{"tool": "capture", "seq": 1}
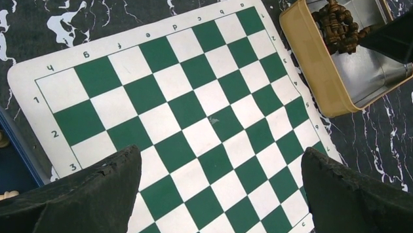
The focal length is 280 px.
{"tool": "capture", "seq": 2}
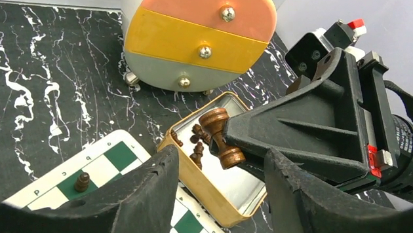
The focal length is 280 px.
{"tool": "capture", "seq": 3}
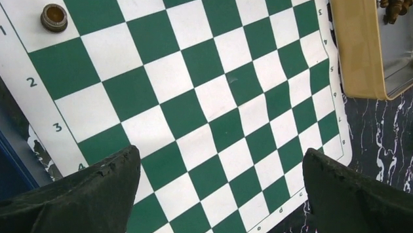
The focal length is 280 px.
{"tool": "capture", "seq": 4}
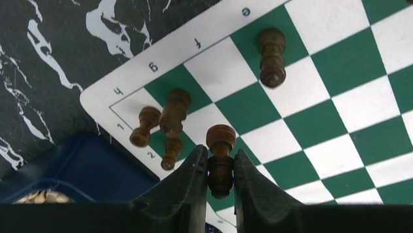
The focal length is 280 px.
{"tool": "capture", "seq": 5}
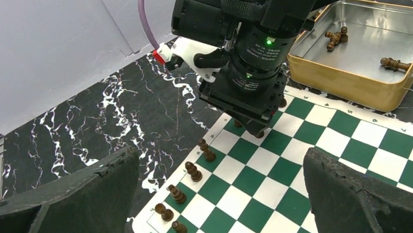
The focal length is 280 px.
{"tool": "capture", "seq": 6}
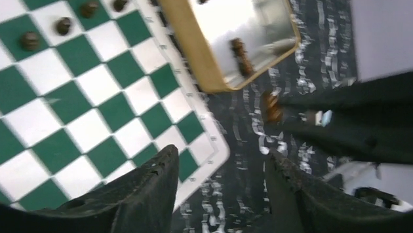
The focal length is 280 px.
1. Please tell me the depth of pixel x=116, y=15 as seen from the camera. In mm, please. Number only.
337
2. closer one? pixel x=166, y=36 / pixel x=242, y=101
pixel x=166, y=36
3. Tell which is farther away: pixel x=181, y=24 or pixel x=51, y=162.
pixel x=181, y=24
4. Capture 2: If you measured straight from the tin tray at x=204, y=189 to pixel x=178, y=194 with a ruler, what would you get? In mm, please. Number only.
45
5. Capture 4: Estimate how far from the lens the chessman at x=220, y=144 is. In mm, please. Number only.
150
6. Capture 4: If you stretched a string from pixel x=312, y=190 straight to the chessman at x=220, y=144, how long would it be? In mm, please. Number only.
145
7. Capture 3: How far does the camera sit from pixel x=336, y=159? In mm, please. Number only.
392
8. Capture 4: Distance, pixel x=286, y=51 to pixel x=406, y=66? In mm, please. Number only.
75
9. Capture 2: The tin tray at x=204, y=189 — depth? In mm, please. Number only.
429
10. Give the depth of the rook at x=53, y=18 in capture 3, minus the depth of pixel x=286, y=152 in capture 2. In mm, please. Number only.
41
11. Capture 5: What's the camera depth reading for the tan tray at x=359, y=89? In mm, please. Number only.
402
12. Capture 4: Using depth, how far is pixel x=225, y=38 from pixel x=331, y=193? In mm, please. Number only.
173
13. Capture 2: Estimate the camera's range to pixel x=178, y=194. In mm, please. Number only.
443
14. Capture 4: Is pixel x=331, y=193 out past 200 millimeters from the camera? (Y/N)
Y
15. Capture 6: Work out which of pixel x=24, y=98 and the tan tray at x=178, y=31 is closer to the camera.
pixel x=24, y=98
